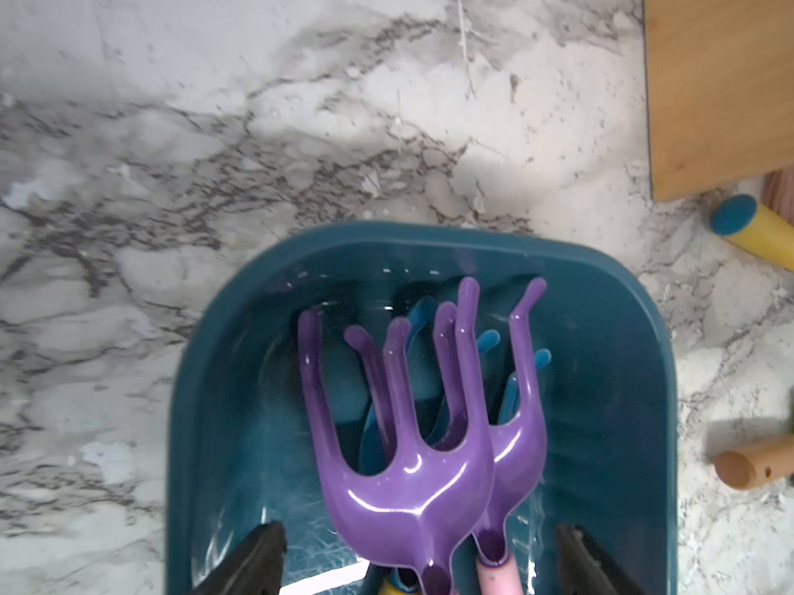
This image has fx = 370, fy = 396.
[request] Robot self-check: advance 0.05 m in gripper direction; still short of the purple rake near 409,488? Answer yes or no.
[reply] no
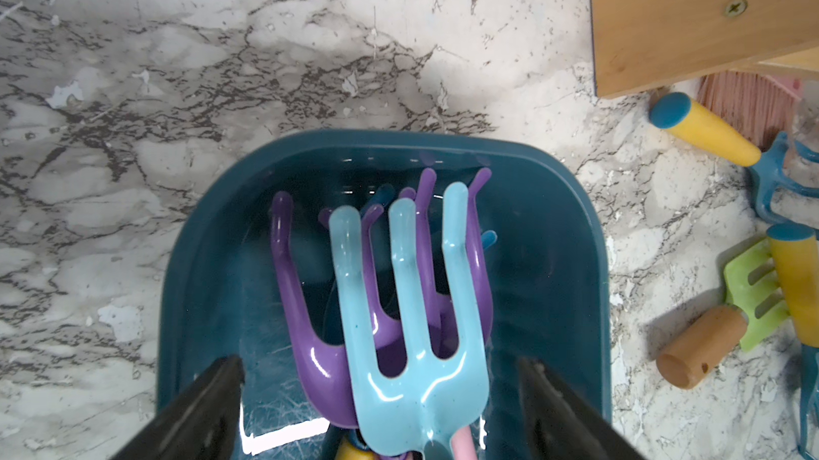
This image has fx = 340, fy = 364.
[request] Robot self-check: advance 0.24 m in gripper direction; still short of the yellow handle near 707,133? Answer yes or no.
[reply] no
